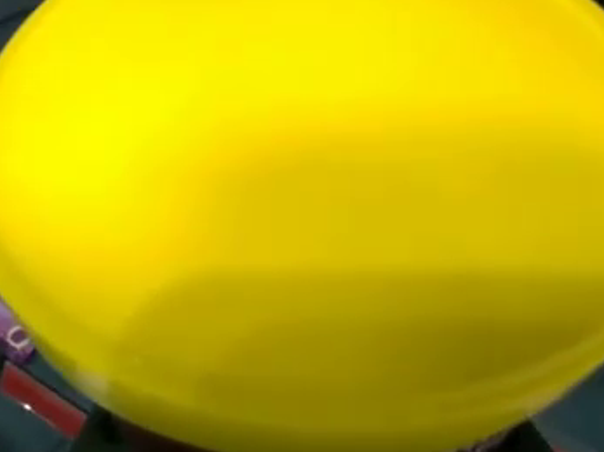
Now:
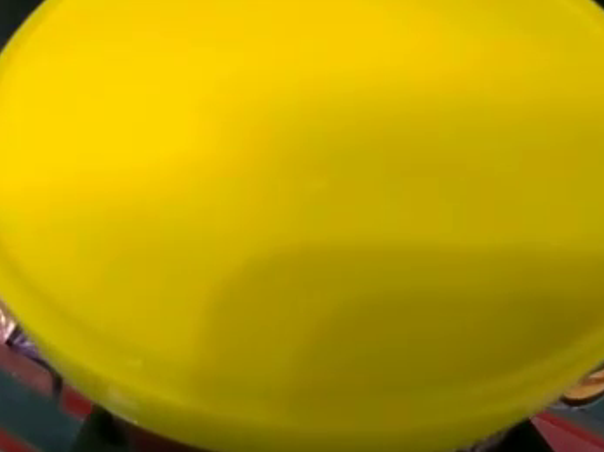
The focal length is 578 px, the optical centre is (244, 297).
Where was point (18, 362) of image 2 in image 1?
out of view
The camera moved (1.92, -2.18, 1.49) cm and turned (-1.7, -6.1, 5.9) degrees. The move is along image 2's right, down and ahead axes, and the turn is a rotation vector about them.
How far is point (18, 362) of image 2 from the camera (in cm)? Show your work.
In image 1: out of view, so can't triangulate
Depth by eye ≈ 77.3 cm
